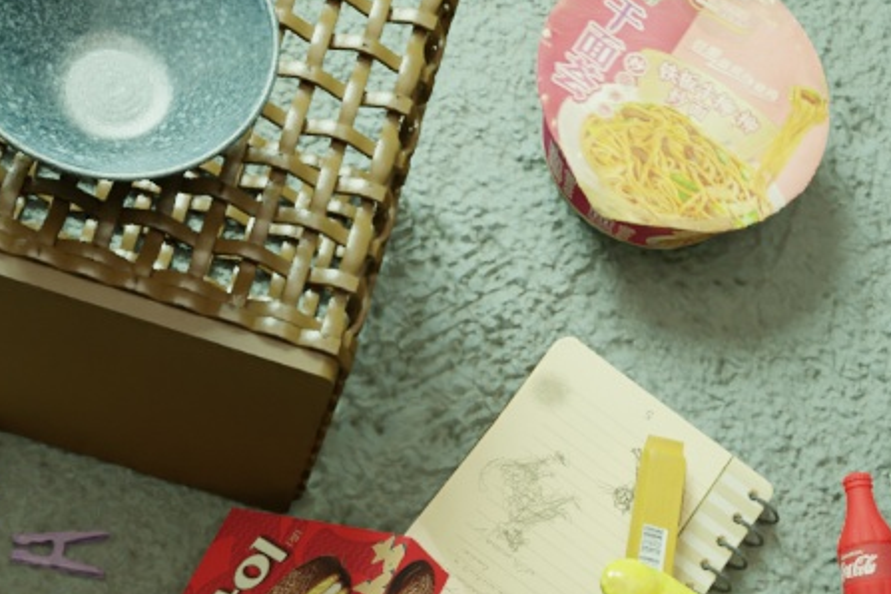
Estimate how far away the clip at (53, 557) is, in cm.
96.5
